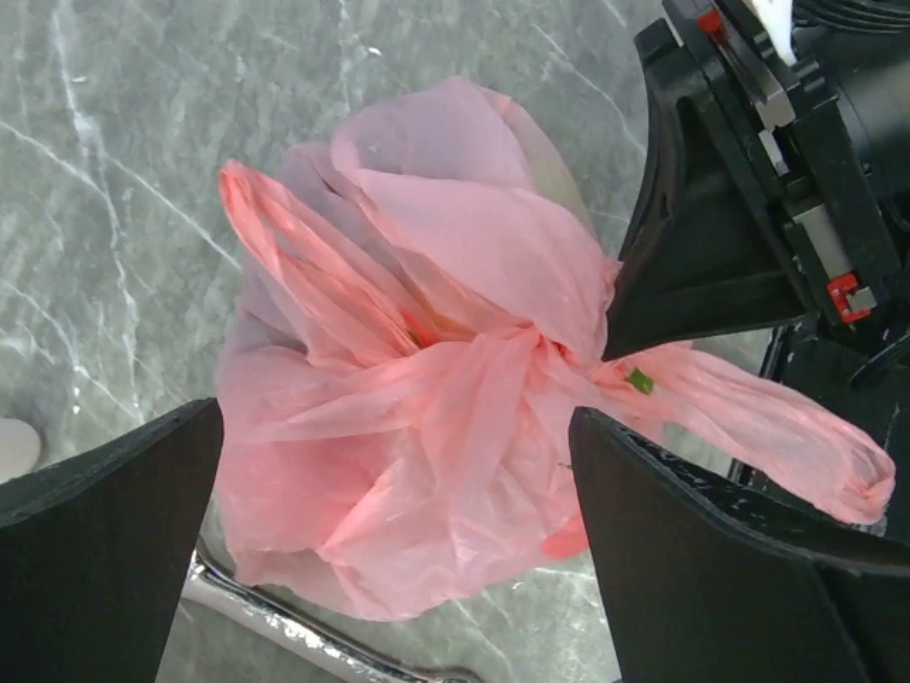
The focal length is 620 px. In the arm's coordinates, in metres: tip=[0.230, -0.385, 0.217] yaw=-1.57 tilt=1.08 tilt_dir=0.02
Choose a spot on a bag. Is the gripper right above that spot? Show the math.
Bag: pixel (410, 363)
Where the gripper would land: (410, 435)
Offset right in the picture ≈ 0.000 m
Offset up in the picture ≈ 0.028 m
Picture right, in the arm's axes = (cos(yaw), sin(yaw)) = (cos(-1.57), sin(-1.57)) = (0.001, -1.000)
Picture up, in the arm's axes = (-sin(yaw), cos(yaw)) = (1.000, 0.001)
Move = offset right × picture right + offset up × picture up = 0.000 × (0.001, -1.000) + 0.028 × (1.000, 0.001) = (0.028, 0.000) m
Goal = tip + move = (0.230, -0.385) + (0.028, 0.000) = (0.258, -0.385) m
Length of the move = √(0.028² + 0.000²) = 0.028 m
Lined up (within 0.02 m)? 0.028 ≥ 0.02, so no
